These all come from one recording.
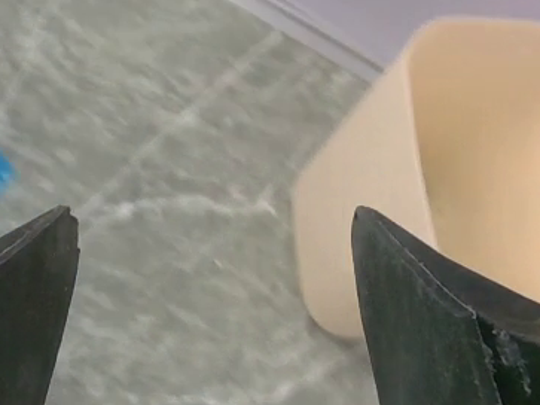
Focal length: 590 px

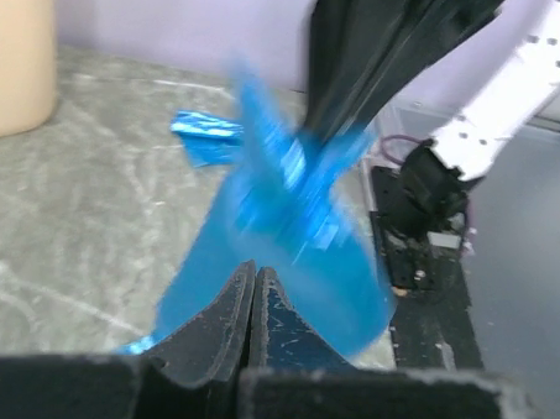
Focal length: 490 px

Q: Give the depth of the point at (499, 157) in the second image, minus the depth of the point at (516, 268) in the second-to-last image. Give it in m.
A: 0.314 metres
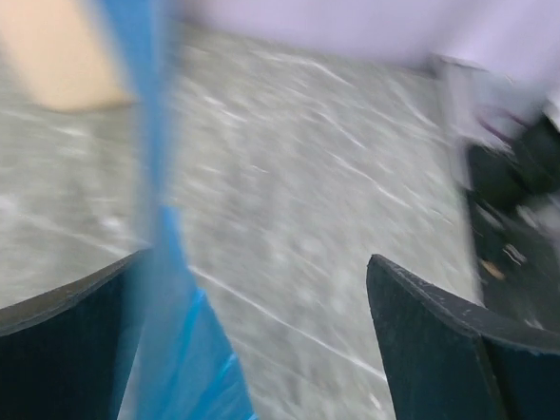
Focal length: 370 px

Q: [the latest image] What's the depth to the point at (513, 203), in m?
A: 0.483 metres
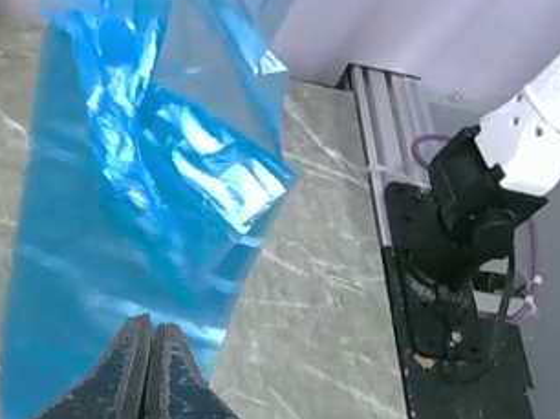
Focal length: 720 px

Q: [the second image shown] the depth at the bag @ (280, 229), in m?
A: 0.192 metres
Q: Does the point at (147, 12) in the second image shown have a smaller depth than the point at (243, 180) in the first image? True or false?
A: False
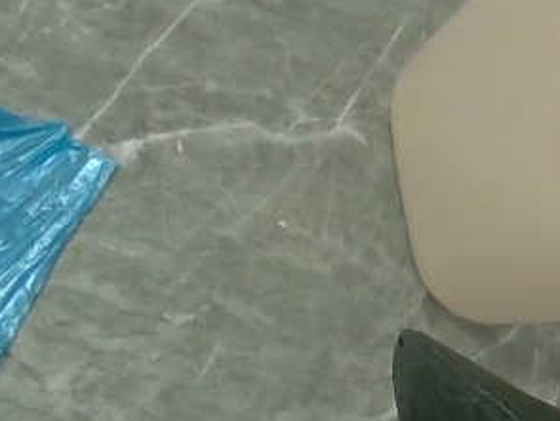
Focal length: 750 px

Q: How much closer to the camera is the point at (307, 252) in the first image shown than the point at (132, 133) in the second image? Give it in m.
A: 0.106 metres
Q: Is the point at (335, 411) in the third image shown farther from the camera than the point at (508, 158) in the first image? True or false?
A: False
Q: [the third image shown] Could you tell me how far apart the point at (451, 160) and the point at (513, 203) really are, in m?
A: 0.105 metres
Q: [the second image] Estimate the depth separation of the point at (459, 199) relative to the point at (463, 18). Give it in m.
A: 0.404 metres
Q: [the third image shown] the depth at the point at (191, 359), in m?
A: 0.347 metres
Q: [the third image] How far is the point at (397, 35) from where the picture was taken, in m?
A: 0.627 metres
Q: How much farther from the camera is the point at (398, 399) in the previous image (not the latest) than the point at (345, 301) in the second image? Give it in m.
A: 0.390 metres
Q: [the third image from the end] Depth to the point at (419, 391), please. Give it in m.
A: 0.095 metres
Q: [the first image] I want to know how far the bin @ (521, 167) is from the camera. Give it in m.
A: 0.523 metres
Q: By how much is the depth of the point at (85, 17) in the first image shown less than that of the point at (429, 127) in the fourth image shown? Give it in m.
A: 0.274 metres
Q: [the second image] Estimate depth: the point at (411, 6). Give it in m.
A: 0.162 metres
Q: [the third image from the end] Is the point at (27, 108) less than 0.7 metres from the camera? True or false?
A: True
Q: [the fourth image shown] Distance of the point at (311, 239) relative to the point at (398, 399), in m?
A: 0.169 metres
